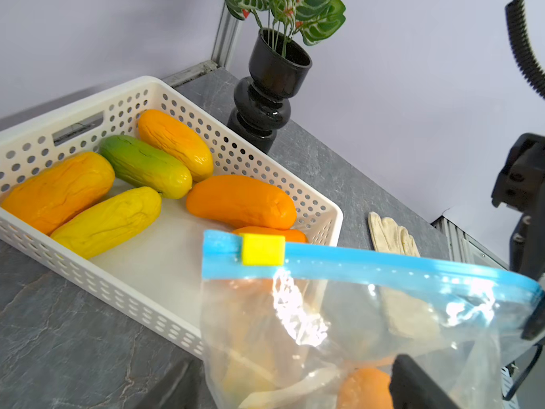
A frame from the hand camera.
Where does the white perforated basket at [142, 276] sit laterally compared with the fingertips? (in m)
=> 0.168m to the left.
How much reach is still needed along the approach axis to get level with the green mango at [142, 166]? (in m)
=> 0.259m.
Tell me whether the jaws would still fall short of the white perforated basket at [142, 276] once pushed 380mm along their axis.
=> No.
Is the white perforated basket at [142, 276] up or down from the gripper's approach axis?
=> Down.
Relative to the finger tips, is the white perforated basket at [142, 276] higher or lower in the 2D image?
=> Higher.
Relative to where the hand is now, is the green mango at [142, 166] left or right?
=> Left.
